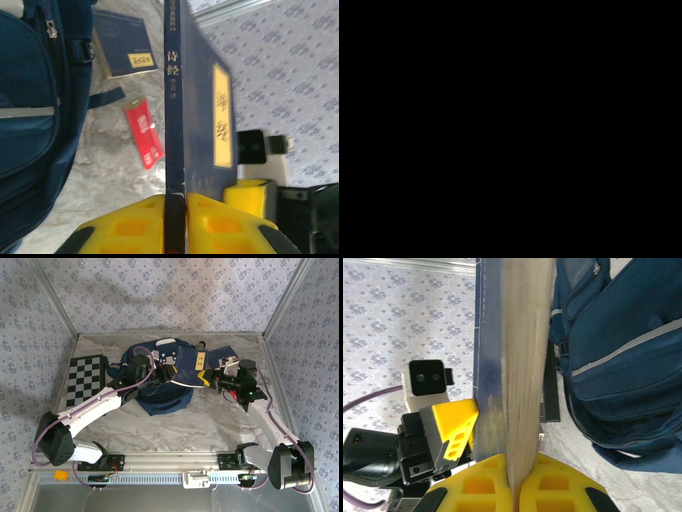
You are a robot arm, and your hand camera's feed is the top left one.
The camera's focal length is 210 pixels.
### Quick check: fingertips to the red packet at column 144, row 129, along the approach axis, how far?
Estimated 361 mm.

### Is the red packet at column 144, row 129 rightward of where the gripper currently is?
No.

